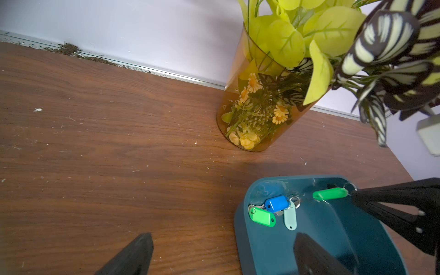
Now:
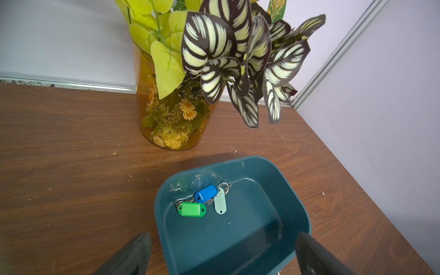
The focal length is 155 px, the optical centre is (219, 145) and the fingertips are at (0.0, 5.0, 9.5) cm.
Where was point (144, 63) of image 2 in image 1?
[249, 61]
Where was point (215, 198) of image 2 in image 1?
[285, 210]
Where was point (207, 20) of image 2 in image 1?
[397, 20]
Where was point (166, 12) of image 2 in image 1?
[313, 8]
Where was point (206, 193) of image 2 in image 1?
[277, 203]
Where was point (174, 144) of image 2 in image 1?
[249, 144]
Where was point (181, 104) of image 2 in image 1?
[276, 107]
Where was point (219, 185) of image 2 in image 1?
[291, 198]
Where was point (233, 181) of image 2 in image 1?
[304, 197]
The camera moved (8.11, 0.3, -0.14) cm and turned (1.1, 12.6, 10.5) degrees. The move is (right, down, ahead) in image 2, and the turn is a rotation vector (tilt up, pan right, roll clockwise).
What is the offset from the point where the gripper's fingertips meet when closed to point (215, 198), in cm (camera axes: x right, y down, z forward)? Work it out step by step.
Same point in image 1: (285, 210)
Lens distortion: small
Corrected for the turn = (285, 210) rotated by (-1.1, -12.6, -10.5) degrees = (258, 199)
Disparity in x = 258 - 215 = 43 px
Pixels from centre = 258 - 219 = 39 px
Depth = (focal length * move right - pixels from centre * move ahead) / disparity = (155 * 8.11 - 39 * (-0.14)) / 43 = (1257.05 - (-5.46)) / 43 = 1262.51 / 43 = 29.4 cm
Right of the camera ~ -0.9 cm
Down from the camera ~ 9.3 cm
From the fingertips = (right, down, depth) - fingertips = (-0.9, 9.3, 29.4) - (0.0, 5.0, 9.5) = (-0.9, 4.3, 19.9) cm
Would closing now pinch that exact spot? no
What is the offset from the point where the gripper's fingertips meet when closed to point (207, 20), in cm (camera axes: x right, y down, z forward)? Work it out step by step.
Same point in image 1: (397, 20)
Lens distortion: small
Corrected for the turn = (397, 20) rotated by (-1.1, -12.6, -10.5) degrees = (312, 24)
Disparity in x = 312 - 207 = 105 px
Pixels from centre = 312 - 219 = 93 px
Depth = (focal length * move right - pixels from centre * move ahead) / disparity = (155 * 8.11 - 93 * (-0.14)) / 105 = (1257.05 - (-13.02)) / 105 = 1270.07 / 105 = 12.1 cm
Right of the camera ~ -1.0 cm
Down from the camera ~ -9.2 cm
From the fingertips = (right, down, depth) - fingertips = (-1.0, -9.2, 12.1) - (0.0, 5.0, 9.5) = (-1.0, -14.2, 2.6) cm
Would closing now pinch that exact spot? no
